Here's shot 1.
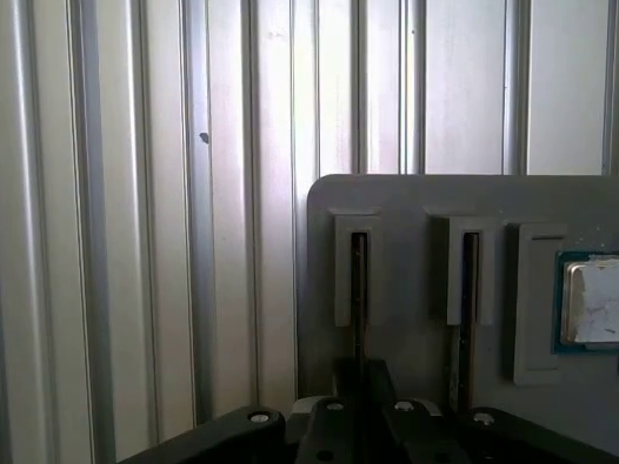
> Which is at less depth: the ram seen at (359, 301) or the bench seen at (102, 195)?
The ram.
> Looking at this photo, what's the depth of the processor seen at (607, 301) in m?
0.155 m.
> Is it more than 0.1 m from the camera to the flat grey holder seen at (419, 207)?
Yes.
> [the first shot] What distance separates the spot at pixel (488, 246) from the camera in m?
0.143 m.
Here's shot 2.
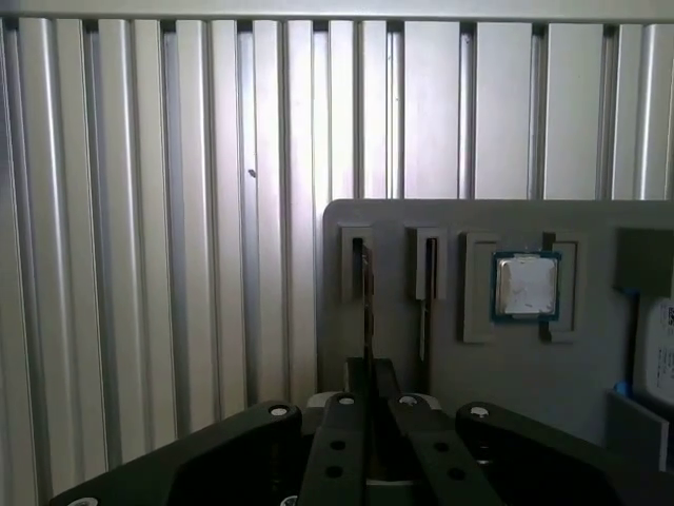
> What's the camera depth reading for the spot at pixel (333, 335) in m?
0.224 m.
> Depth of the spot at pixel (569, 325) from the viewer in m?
0.219 m.
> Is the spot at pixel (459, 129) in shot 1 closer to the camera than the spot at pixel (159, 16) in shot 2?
Yes.
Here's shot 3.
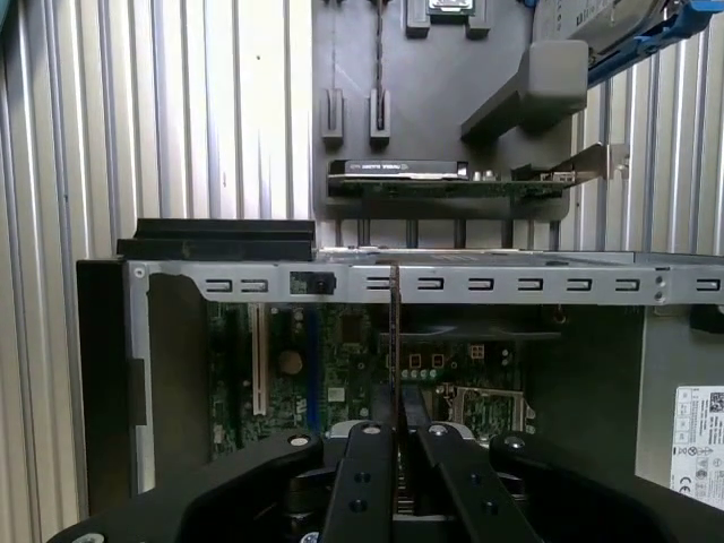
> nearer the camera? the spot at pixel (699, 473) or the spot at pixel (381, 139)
The spot at pixel (699, 473).
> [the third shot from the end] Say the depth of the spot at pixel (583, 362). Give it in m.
0.168 m.
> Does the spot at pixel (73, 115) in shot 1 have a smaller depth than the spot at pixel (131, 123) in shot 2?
Yes.
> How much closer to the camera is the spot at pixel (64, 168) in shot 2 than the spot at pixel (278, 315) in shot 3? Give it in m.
0.132 m.
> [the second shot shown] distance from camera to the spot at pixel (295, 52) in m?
0.218 m.
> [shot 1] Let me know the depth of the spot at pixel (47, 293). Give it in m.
0.176 m.
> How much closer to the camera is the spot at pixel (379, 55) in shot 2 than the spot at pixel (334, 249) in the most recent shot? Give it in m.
0.121 m.
